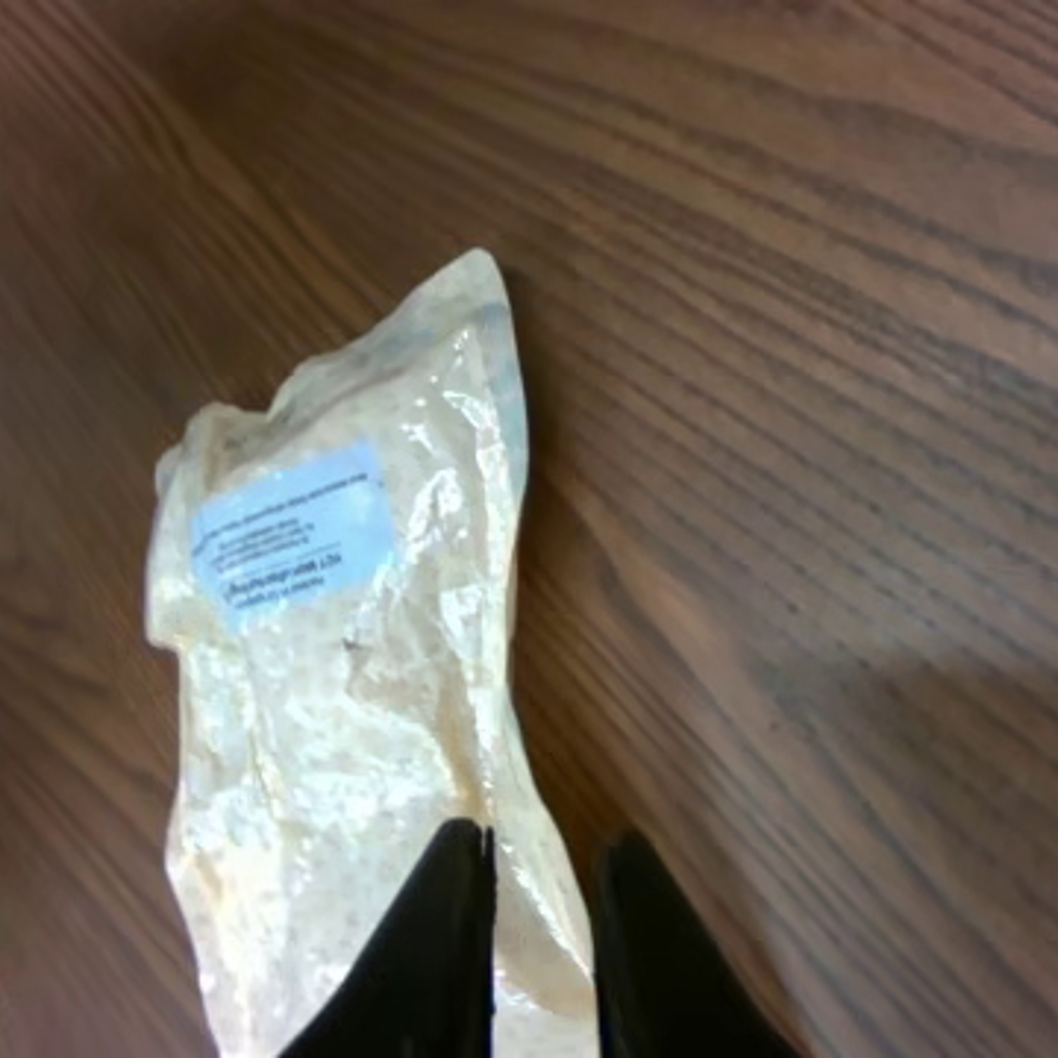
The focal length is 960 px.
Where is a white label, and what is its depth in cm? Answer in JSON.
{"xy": [292, 539], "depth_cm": 23.6}
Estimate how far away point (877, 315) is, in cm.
20.3
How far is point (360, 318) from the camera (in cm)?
26.8
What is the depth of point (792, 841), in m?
0.207
